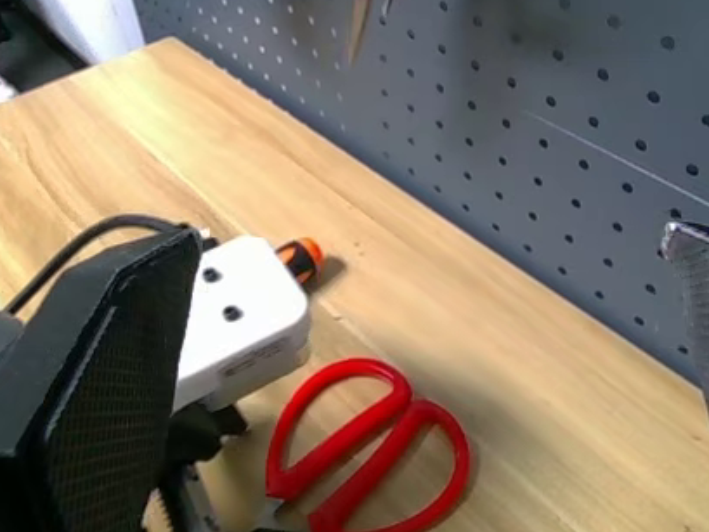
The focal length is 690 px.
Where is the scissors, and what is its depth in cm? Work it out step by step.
Position in the image: (397, 409)
Edge pixels: (269, 448), (469, 460)
Apparent span = sqrt((469 - 269)^2 + (460 - 448)^2) = 200 px
True span: about 9.2 cm
Depth = focal length * true span / apparent span = 690 * 9.2 / 200 = 31.7 cm
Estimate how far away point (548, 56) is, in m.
0.32
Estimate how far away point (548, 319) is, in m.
0.37
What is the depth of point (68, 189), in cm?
48.5
